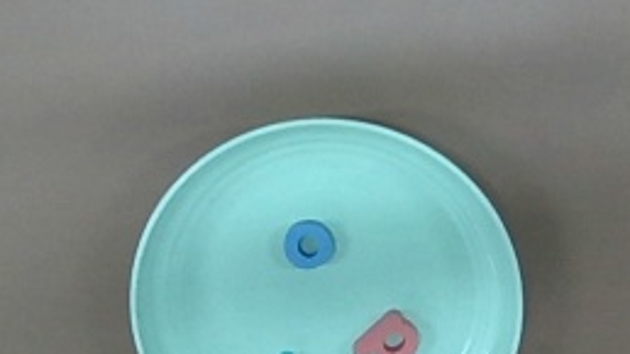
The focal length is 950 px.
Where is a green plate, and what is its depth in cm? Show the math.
Pixel: (423, 250)
Edges: (133, 303), (521, 303)
Apparent size = 521 - 133 = 388 px
Physical size ≈ 19.5 cm
Depth = focal length · physical size / apparent size = 950 · 19.5 / 388 = 47.7 cm
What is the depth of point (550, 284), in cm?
49.6
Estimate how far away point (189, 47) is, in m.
0.477
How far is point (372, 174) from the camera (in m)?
0.478
